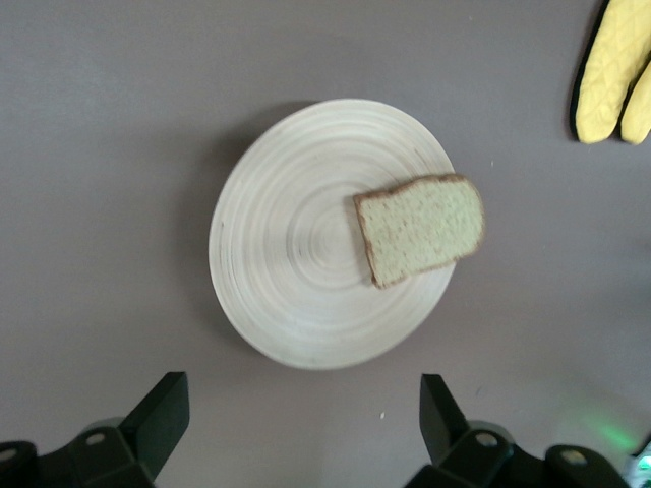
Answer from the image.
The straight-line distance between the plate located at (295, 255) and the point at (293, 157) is 11 cm.
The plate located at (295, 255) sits 45 cm from the camera.
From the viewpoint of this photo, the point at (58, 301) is 37 cm away.
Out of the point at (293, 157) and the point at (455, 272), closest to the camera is the point at (293, 157).
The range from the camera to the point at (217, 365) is 46 cm.
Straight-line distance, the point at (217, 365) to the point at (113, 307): 13 cm.
